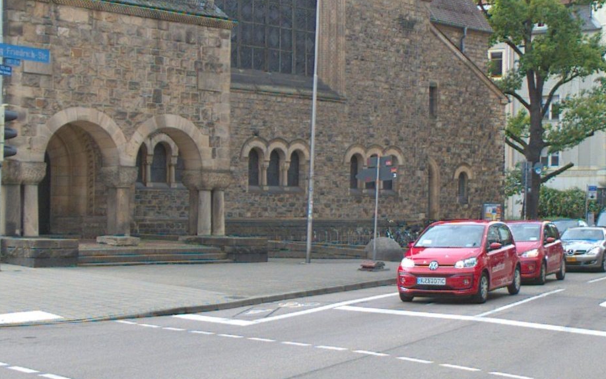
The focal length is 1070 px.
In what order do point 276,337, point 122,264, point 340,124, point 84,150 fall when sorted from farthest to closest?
point 340,124 > point 84,150 > point 122,264 > point 276,337

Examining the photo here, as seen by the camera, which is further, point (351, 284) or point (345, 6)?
point (345, 6)

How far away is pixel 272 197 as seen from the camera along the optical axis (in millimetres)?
41744

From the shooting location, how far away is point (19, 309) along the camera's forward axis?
58.9 feet

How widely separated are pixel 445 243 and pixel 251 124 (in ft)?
67.2

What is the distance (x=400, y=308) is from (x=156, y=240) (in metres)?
17.8

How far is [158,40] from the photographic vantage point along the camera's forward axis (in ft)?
98.9

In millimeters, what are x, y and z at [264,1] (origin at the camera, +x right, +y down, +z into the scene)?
(-1528, -7082, 42546)

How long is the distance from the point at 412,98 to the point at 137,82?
19644mm

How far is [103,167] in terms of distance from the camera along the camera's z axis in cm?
2990

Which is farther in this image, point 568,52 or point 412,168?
point 568,52

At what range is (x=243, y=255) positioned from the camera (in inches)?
1175

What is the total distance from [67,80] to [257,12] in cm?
1537

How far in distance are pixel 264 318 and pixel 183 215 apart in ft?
73.3

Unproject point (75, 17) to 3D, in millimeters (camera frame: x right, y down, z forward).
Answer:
(-6026, -4339, 28452)

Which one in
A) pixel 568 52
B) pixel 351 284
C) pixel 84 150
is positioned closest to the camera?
pixel 351 284

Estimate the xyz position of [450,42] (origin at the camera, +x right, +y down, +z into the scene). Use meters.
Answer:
(7.56, -7.17, 54.80)

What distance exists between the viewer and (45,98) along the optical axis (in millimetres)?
27816

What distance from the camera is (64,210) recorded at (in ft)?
114

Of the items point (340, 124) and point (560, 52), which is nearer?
point (340, 124)

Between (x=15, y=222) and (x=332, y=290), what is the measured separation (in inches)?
363

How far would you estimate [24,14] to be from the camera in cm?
2749

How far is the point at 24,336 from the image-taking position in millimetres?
14426
